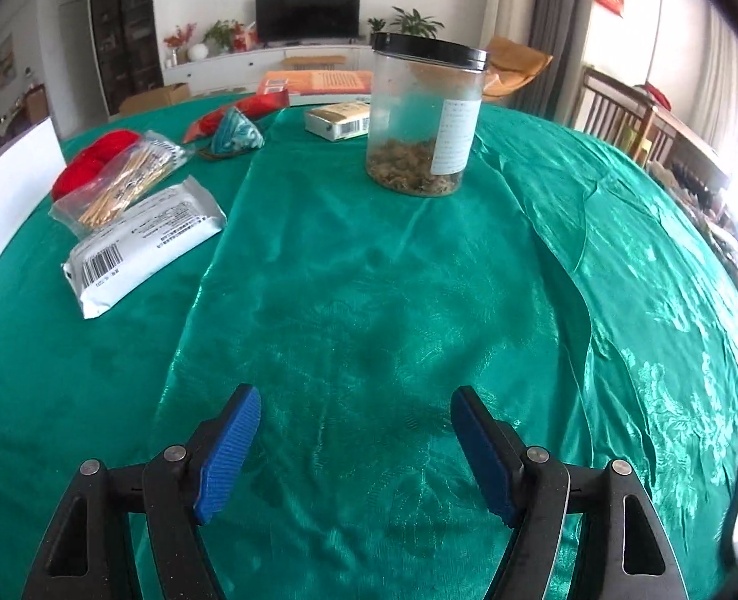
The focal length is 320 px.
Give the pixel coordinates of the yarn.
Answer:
(92, 163)

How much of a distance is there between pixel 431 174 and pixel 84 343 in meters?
0.252

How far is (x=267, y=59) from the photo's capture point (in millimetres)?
1944

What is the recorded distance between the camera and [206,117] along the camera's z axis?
285mm

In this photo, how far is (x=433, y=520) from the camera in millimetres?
95

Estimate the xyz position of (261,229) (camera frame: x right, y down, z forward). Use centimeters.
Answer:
(-6.8, -4.5, 19.1)

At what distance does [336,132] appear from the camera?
0.905ft

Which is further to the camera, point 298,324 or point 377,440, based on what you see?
point 298,324

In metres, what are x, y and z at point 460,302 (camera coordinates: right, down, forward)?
(0.048, 0.001, 0.163)

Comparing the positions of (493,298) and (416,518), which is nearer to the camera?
(416,518)

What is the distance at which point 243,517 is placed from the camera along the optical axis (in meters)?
0.090

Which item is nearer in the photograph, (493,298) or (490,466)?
(490,466)

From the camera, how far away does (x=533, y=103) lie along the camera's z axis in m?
1.853

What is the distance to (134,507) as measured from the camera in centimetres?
5.1

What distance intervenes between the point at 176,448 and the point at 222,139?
0.270 m

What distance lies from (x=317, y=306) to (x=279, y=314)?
1.9cm

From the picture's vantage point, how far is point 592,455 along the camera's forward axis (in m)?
0.108

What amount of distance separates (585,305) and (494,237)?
77mm
